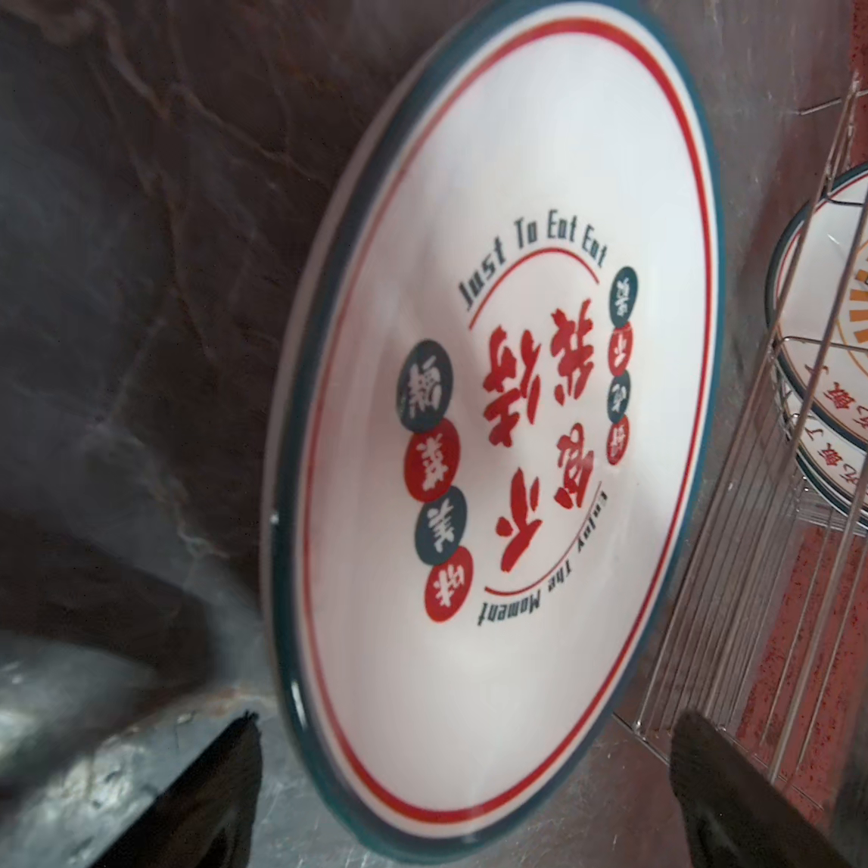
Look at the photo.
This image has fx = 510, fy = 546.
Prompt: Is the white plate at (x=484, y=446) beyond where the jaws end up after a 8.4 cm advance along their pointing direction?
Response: no

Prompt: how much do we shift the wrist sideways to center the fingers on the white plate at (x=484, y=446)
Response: right 0.6 cm

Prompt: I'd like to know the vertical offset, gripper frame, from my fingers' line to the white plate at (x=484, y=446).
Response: up 2.9 cm

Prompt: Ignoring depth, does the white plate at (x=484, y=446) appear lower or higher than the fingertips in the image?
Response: higher

